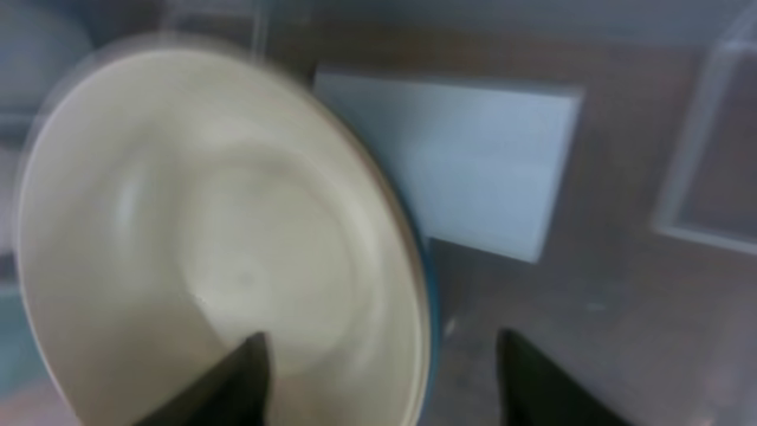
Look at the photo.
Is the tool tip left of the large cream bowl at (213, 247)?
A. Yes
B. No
B. No
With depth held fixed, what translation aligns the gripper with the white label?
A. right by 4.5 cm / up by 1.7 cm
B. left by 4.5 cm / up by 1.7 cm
A. right by 4.5 cm / up by 1.7 cm
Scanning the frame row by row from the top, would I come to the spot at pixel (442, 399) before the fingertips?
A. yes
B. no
B. no
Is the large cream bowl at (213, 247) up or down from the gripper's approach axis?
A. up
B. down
B. down
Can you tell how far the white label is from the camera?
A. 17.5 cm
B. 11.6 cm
A. 17.5 cm
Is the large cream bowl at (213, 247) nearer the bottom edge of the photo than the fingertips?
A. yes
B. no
B. no
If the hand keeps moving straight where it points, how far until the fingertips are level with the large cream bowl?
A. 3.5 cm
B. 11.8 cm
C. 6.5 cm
B. 11.8 cm
